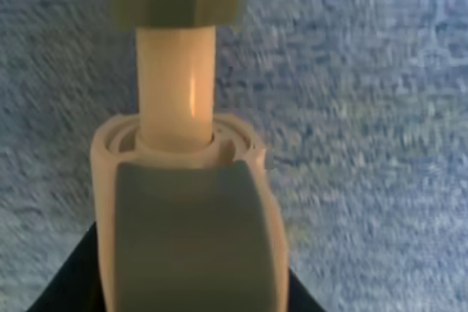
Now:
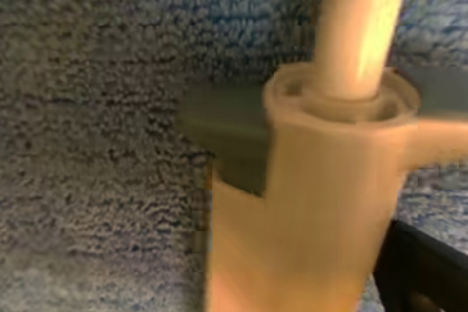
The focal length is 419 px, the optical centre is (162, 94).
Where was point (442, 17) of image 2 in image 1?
[387, 18]
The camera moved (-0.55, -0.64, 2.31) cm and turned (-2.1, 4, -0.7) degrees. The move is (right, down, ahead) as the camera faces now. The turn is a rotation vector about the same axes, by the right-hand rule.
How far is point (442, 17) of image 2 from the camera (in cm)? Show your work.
In image 1: (387, 18)
Lens distortion: small
Corrected for the turn = (387, 18) rotated by (2.1, -4, 0.7) degrees = (353, 7)
Shift in x = 353 − 442 = -89 px
Pixels from centre = 353 − 162 = 191 px
Depth = (focal length × move right − pixels from centre × move ahead) / shift = (419 × (-0.55) − 191 × 2.31) / (-89) = (-230.45 − 441.21) / (-89) = -671.66 / (-89) = 7.5 cm
